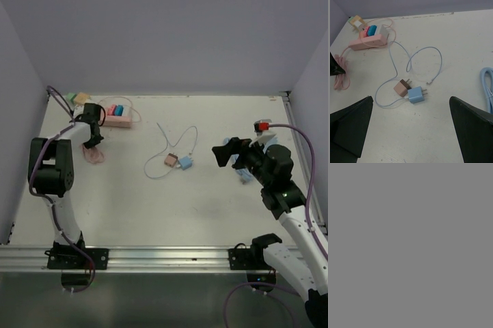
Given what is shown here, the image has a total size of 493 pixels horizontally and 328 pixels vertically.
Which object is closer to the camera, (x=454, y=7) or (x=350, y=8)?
(x=454, y=7)

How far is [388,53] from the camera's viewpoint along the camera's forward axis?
56.3cm

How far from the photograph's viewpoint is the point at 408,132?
382 millimetres

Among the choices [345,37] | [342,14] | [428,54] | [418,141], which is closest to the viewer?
[418,141]

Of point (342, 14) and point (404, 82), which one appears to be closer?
point (404, 82)

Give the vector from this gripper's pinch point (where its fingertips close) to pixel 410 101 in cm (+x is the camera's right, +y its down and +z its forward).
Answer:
(-0.1, 3.9, 25.1)

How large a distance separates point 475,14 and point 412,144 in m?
0.491

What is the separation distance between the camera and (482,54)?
40.6 centimetres

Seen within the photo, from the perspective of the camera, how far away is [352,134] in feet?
0.326

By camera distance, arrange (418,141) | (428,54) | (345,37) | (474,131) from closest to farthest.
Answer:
1. (474,131)
2. (418,141)
3. (428,54)
4. (345,37)

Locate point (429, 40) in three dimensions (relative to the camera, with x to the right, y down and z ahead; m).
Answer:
(0.069, -0.156, 0.512)

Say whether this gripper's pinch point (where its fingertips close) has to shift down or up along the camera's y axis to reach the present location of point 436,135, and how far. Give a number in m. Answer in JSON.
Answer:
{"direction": "down", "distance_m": 0.122}

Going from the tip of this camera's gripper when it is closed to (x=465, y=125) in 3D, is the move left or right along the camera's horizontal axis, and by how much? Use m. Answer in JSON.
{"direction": "right", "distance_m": 0.044}

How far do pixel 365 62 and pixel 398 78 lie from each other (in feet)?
0.666

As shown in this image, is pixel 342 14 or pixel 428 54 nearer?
pixel 428 54

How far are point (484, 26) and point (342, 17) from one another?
82.2 cm

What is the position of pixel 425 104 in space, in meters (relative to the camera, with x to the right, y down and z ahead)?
(0.043, 0.070, 0.400)

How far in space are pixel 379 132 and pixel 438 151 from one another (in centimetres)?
18.8

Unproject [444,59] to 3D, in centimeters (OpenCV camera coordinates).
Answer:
(11.1, -7.5, 44.9)

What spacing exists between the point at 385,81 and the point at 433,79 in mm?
179

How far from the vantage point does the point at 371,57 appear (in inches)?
23.32

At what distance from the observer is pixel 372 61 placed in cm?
57.9

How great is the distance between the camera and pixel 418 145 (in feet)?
1.169

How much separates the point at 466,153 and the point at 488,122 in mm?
43

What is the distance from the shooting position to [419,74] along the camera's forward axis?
0.459 m

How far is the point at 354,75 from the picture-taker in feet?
1.903

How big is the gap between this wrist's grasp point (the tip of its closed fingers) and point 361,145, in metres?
0.066
